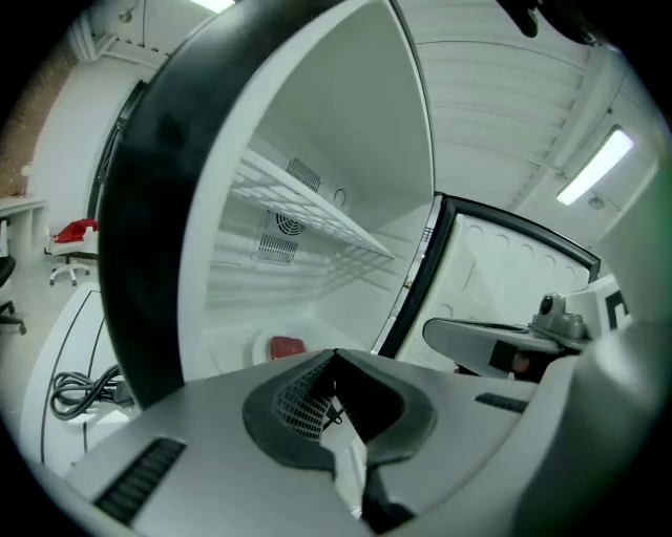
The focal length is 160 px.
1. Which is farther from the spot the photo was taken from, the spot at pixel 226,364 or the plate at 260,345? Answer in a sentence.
Of the pair the spot at pixel 226,364 and the plate at 260,345, the one farther out is the plate at 260,345.
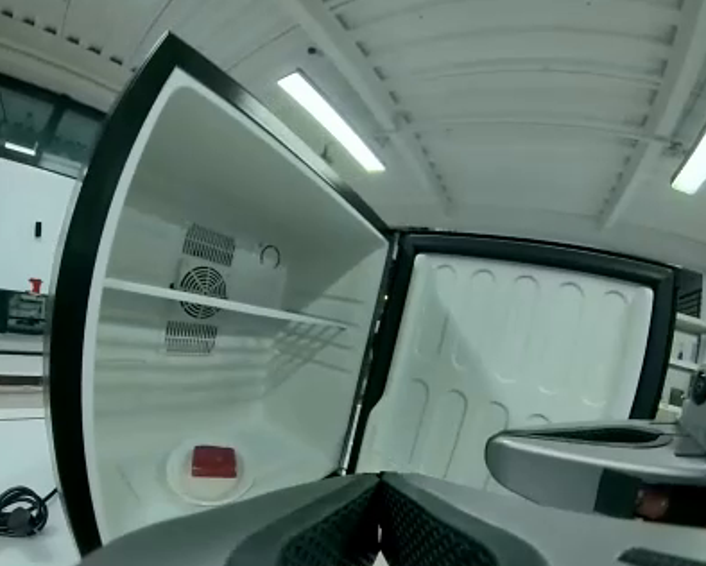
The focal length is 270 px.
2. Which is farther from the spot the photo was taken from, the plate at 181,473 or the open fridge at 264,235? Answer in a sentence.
Of the pair the plate at 181,473 and the open fridge at 264,235, the one farther out is the open fridge.
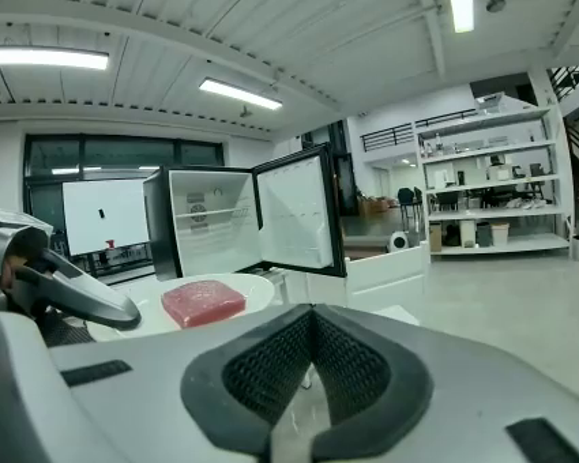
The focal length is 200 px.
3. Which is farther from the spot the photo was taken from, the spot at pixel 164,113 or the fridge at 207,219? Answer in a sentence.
Of the pair the spot at pixel 164,113 and the fridge at 207,219, the one farther out is the spot at pixel 164,113.
